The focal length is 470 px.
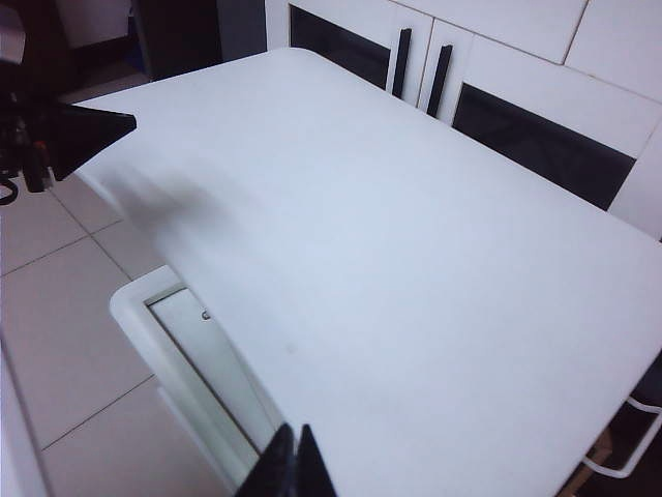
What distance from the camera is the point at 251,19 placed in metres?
1.469

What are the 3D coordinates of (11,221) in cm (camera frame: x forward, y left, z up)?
(164.9, 113.6, 9.0)

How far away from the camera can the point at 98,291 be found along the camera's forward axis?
144.7cm

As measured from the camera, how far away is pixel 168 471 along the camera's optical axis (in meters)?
1.080

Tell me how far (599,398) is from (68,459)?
3.758 feet

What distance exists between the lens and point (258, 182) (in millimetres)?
566

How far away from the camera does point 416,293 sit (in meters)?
0.459

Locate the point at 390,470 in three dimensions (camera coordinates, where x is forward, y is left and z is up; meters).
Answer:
(0.338, -0.038, -0.160)

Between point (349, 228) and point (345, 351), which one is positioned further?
point (349, 228)

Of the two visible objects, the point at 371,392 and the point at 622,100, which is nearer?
the point at 371,392

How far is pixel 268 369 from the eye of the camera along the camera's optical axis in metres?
0.389

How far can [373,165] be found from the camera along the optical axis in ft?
2.002

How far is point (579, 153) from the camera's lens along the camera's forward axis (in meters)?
0.623

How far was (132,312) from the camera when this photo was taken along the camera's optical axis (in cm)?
88.6

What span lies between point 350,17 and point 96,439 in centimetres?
108.4

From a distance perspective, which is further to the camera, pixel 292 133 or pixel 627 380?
pixel 292 133

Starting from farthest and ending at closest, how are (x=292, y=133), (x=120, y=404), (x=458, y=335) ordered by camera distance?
1. (x=120, y=404)
2. (x=292, y=133)
3. (x=458, y=335)

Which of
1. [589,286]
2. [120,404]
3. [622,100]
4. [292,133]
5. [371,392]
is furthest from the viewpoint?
[120,404]

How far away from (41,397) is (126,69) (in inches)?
78.23

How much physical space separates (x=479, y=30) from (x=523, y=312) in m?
0.406

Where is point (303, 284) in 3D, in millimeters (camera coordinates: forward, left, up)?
(456, 32, -36)

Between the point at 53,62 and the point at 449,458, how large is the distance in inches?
102.19

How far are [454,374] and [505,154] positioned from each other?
42.2cm
